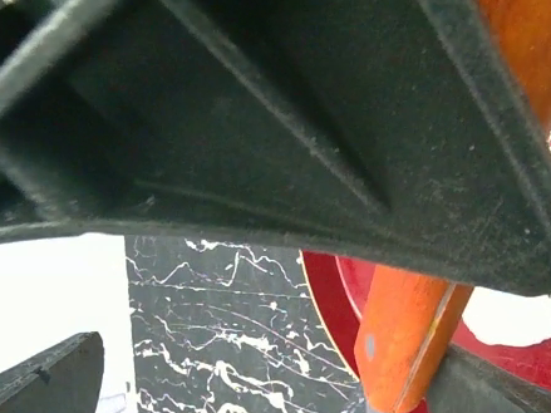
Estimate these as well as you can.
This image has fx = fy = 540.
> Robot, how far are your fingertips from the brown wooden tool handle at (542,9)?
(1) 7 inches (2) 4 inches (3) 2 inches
2
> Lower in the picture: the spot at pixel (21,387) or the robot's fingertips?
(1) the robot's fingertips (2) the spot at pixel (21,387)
2
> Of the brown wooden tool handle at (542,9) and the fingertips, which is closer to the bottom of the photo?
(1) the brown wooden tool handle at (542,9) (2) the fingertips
2
